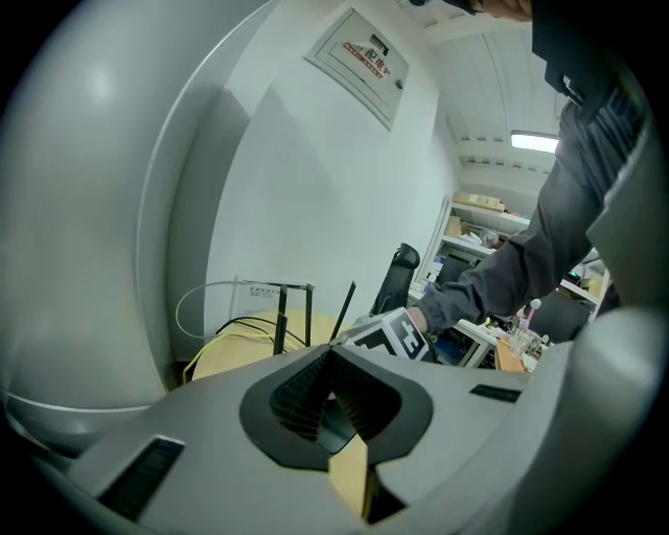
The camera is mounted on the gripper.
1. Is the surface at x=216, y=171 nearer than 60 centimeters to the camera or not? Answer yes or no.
Yes.
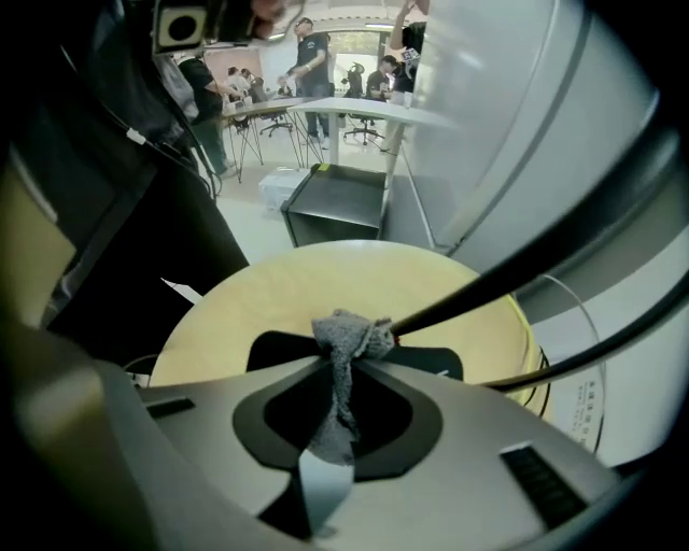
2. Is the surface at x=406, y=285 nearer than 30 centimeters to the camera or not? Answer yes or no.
Yes.
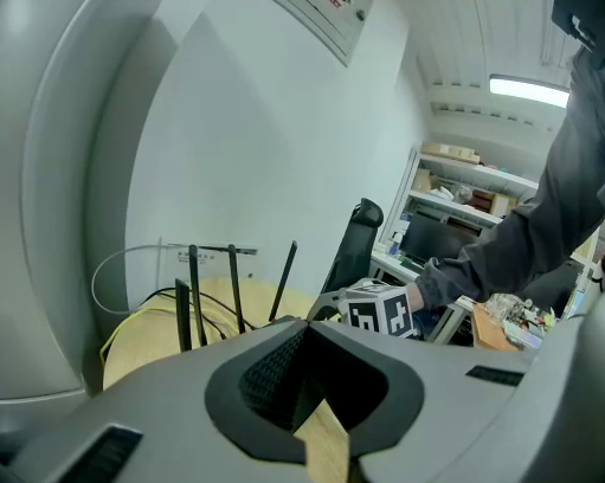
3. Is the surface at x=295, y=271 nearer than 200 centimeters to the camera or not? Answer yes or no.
Yes.
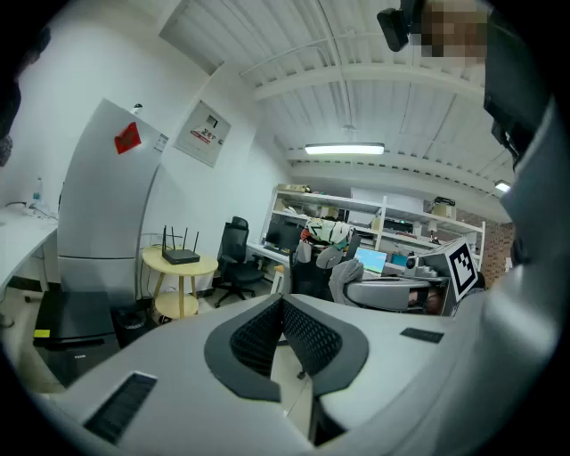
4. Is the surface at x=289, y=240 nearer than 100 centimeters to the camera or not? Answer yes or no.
No.
